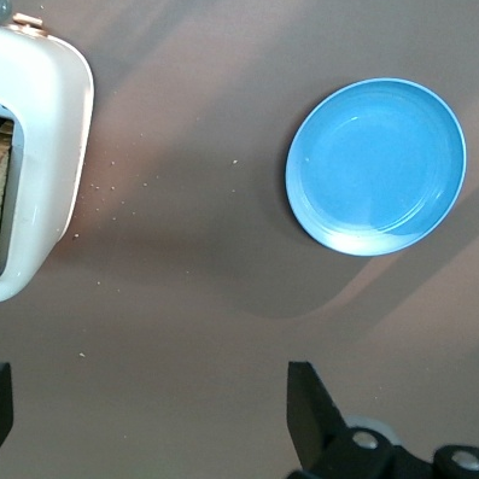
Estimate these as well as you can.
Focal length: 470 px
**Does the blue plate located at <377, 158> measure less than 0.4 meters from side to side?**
Yes.

